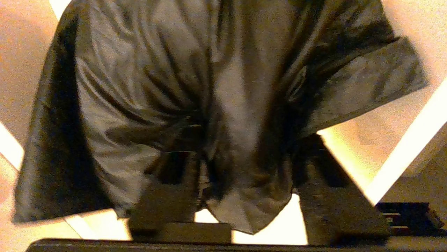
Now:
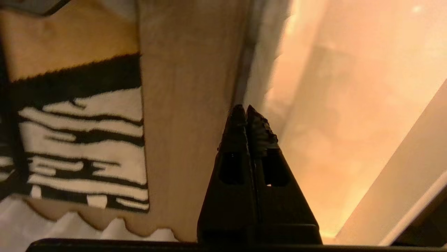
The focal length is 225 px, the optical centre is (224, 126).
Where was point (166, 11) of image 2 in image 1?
out of view
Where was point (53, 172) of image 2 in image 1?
out of view
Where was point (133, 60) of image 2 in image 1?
out of view
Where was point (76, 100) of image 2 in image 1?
out of view
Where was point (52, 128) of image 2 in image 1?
out of view
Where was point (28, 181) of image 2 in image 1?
out of view
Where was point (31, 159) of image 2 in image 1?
out of view
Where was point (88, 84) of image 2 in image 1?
out of view
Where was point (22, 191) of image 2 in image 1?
out of view
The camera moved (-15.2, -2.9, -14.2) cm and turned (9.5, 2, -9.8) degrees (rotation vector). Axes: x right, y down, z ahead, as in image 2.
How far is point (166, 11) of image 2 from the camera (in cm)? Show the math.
Same point in image 1: out of view, so can't triangulate
Estimated depth ≈ 48.2 cm
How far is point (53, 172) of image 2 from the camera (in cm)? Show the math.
Same point in image 1: out of view, so can't triangulate
Estimated depth ≈ 72.6 cm
